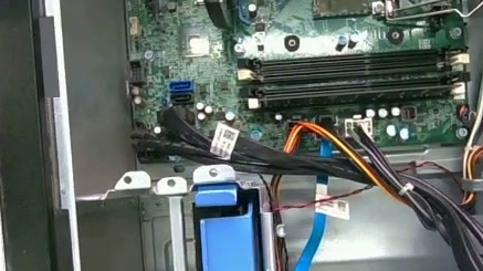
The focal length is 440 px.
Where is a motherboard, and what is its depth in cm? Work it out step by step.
Position in the image: (262, 28)
Edge pixels: (127, 34), (464, 34)
Size in the image = 464 − 127 = 337 px
Actual size ≈ 24.4 cm
Depth = focal length × actual size ÷ size in the image = 440 × 24.4 ÷ 337 = 31.9 cm
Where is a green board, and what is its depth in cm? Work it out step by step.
Position in the image: (176, 44)
Edge pixels: (127, 33), (464, 33)
Size in the image = 464 − 127 = 337 px
Actual size ≈ 24.4 cm
Depth = focal length × actual size ÷ size in the image = 440 × 24.4 ÷ 337 = 31.9 cm
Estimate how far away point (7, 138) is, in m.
0.17
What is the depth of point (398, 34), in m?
0.32
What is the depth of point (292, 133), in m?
0.29
